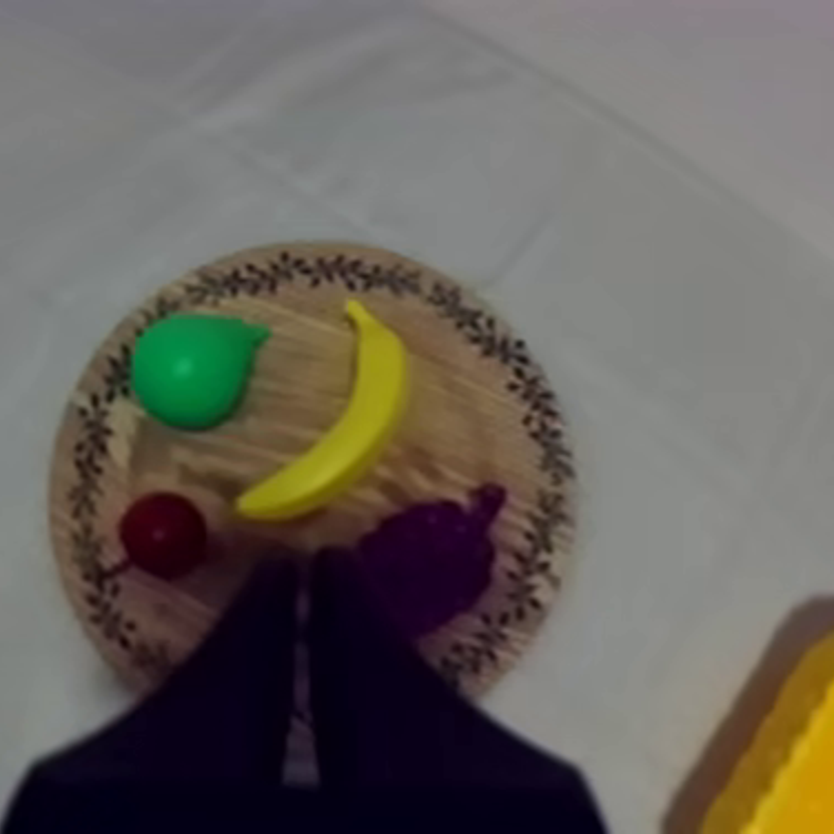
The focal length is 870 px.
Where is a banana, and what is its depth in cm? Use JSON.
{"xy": [309, 482], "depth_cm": 46.6}
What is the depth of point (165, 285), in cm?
54.2
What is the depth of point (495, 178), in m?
0.572
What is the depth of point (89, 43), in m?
0.616
